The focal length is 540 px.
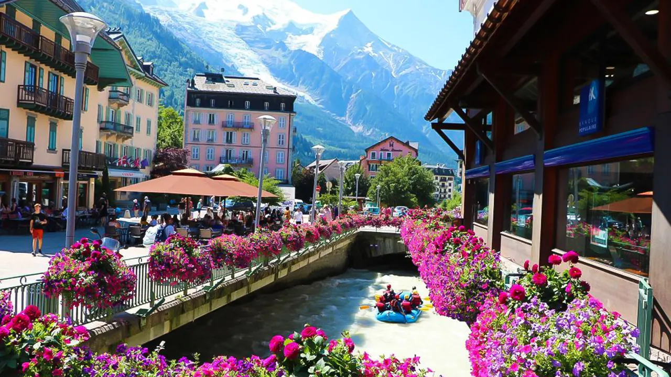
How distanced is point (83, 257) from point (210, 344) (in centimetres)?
950

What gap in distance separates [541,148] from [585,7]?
3.16 m

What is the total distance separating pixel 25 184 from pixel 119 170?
16.1m

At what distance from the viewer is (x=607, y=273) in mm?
8914

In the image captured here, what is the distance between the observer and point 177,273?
35.6 ft

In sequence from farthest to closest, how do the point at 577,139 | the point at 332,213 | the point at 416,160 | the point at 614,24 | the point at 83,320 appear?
1. the point at 416,160
2. the point at 332,213
3. the point at 577,139
4. the point at 83,320
5. the point at 614,24

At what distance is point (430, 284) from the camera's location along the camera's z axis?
11.6 metres

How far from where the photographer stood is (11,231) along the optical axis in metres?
21.6

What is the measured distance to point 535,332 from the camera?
4.84 meters

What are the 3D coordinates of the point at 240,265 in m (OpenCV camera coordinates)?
(-2.63, 2.13, 14.89)

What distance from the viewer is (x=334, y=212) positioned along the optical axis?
144ft

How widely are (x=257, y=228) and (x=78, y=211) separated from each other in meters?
14.6

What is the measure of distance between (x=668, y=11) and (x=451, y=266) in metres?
5.15

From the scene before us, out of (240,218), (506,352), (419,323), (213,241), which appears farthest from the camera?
(240,218)

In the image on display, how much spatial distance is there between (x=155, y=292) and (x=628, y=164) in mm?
8901

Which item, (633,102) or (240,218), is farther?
(240,218)

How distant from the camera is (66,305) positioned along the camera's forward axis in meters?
7.93

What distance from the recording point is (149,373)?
15.9 ft

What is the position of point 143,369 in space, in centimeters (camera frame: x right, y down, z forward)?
(-179, 170, 502)

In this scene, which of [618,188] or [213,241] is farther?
[213,241]

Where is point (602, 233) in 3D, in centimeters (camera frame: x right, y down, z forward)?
(470, 79, 948)

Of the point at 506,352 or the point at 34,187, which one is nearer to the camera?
the point at 506,352

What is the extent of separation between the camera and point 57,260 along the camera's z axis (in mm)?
7973
